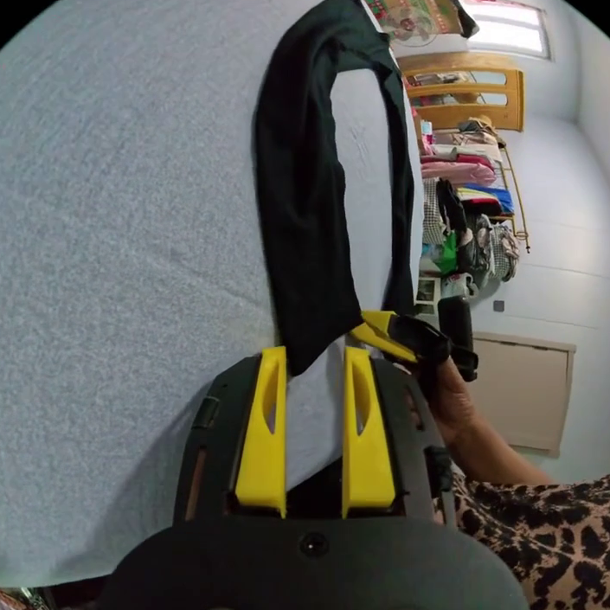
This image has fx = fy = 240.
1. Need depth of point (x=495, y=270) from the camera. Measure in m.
2.359 m
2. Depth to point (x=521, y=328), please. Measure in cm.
234.8 cm
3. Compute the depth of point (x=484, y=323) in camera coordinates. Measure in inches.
105.0 in
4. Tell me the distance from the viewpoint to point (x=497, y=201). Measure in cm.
219.9 cm
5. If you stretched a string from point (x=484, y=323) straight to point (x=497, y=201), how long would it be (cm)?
153.9 cm
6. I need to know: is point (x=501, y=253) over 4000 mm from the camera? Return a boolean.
false
